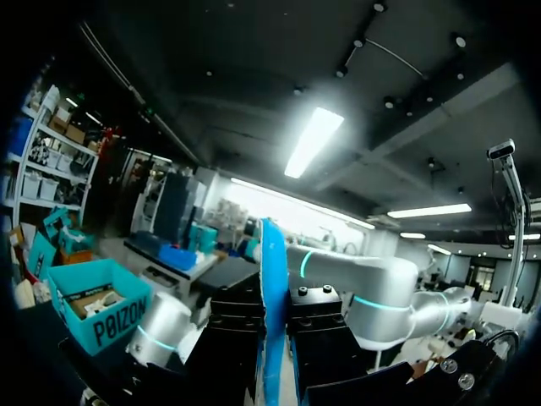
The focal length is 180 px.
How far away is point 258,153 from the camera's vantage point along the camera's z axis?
4.222 metres

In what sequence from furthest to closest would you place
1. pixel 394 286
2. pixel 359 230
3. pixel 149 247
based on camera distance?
pixel 359 230
pixel 149 247
pixel 394 286

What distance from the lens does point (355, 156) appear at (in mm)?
2786

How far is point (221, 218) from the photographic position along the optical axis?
470.4cm

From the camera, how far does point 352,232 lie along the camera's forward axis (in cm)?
505.6

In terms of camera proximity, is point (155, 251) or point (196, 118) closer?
point (155, 251)

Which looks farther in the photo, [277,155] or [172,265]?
[277,155]

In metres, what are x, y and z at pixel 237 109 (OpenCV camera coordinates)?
(-0.676, -1.766, 2.812)

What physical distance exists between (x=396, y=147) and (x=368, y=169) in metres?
1.361

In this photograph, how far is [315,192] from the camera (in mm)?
4930

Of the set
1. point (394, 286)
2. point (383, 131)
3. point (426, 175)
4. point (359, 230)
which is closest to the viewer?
point (394, 286)

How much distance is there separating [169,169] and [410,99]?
5138 millimetres

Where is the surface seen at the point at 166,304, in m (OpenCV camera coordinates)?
(-0.232, 0.204, 0.289)

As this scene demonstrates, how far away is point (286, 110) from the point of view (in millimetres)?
2522

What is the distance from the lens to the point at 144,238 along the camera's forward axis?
1.501 m

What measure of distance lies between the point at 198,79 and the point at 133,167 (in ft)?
9.255

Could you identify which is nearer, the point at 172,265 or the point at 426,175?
the point at 172,265

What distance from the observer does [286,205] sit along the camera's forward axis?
502.8cm

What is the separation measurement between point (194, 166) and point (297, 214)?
332.7 centimetres

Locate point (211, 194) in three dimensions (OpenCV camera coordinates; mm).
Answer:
(-1849, -406, 4944)

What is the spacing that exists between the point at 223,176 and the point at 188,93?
2765 mm

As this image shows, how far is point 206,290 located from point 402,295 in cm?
130.2

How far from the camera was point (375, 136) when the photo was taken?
2257mm
